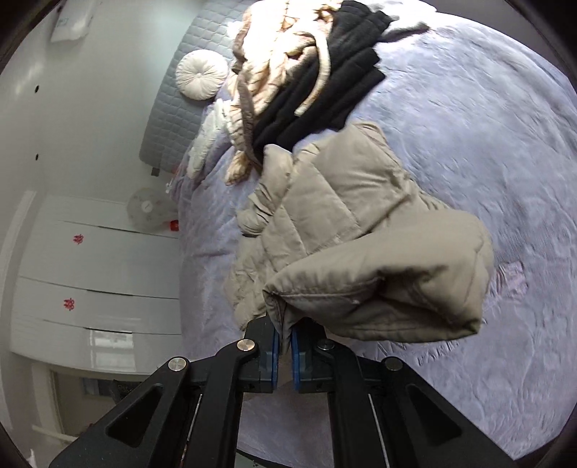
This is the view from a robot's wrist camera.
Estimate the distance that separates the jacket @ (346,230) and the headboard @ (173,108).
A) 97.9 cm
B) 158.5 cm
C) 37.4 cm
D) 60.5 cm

B

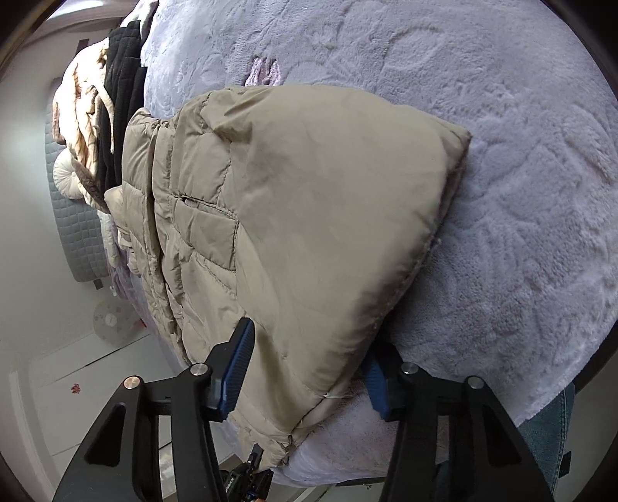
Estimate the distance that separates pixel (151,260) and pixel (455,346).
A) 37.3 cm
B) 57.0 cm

A

